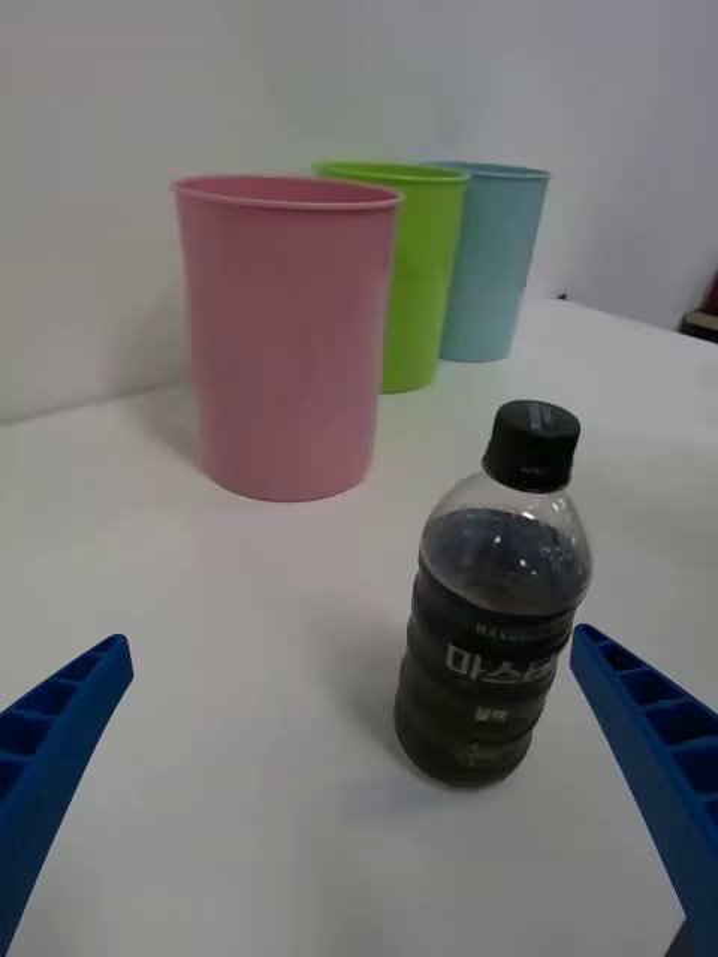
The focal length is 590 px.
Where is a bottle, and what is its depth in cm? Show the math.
Location: (495, 600)
Edge pixels: (415, 580), (577, 606)
Span in pixels = √((577 - 415)² + (606 - 580)²) = 164 px
Actual span ≈ 6.4 cm
Depth = focal length · actual span / span in pixels = 590 · 6.4 / 164 = 23.0 cm
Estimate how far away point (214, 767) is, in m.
0.282
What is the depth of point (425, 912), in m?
0.233
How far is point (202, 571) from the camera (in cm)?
40.3
